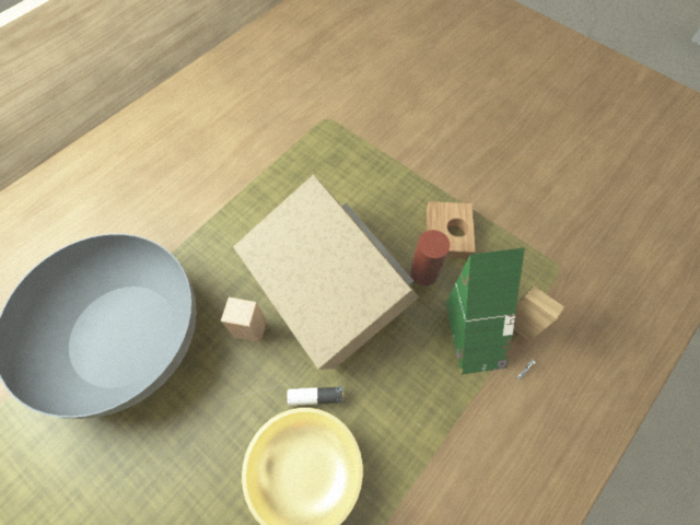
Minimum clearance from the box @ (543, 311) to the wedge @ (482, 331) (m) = 0.008
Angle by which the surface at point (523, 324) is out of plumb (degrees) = 0
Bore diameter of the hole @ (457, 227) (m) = 0.023
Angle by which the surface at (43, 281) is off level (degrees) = 77
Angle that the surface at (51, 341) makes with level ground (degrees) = 38
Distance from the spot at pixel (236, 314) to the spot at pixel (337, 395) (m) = 0.116
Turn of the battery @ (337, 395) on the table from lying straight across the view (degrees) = 3
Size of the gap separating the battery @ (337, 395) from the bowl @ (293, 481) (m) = 0.011
